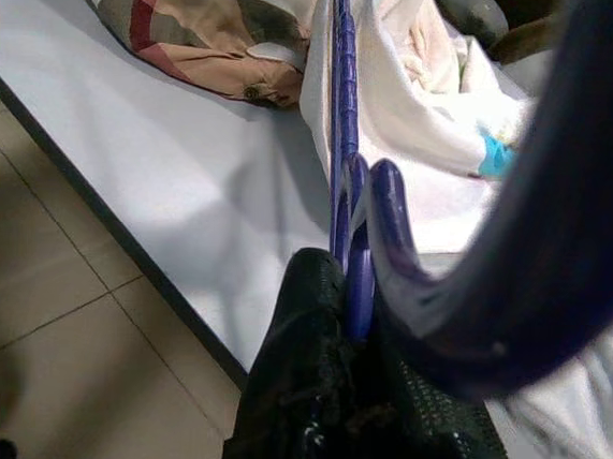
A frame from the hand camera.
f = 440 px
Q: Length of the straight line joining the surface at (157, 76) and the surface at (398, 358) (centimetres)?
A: 29.6
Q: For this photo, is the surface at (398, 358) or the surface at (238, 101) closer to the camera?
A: surface at (398, 358)
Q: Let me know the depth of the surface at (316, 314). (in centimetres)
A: 6.9
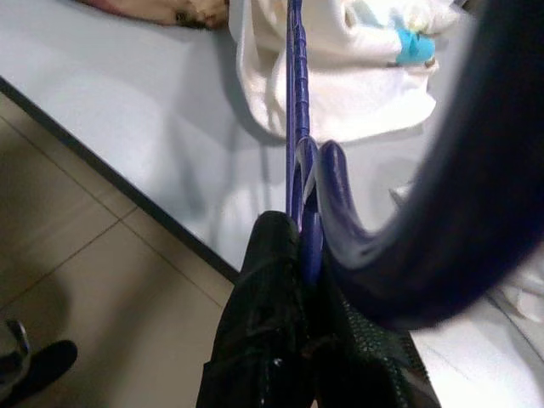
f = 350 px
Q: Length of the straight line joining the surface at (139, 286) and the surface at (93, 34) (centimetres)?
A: 70.0
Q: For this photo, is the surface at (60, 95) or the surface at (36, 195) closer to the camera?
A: surface at (60, 95)
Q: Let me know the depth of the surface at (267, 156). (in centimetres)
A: 25.3
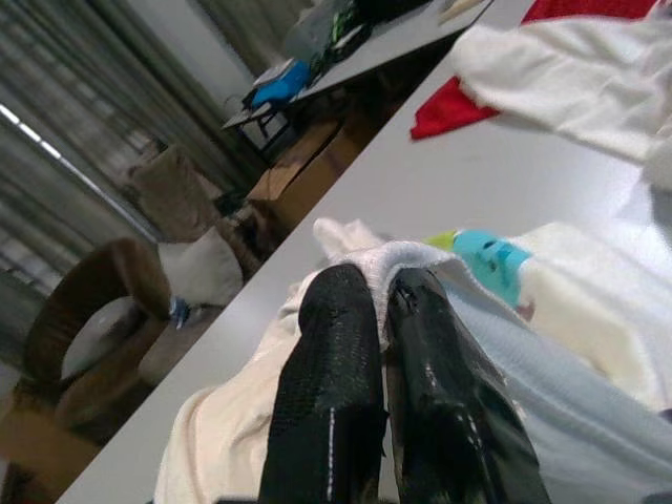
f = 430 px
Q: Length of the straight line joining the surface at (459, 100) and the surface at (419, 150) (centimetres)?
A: 9.0
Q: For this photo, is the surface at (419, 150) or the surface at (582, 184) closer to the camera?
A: surface at (582, 184)
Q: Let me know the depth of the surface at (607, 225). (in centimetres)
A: 33.4
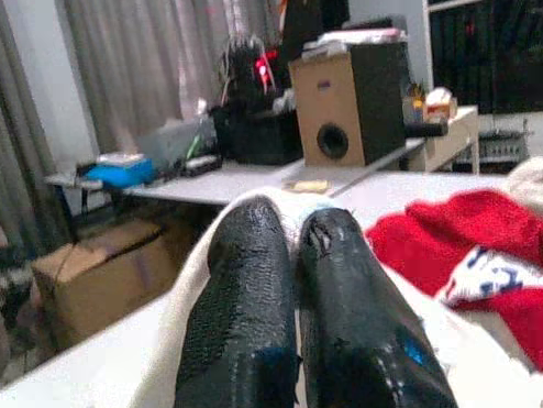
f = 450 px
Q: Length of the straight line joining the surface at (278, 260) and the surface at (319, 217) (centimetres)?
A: 1.7
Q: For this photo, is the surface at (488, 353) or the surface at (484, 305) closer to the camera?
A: surface at (488, 353)
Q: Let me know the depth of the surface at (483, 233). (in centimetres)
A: 56.5
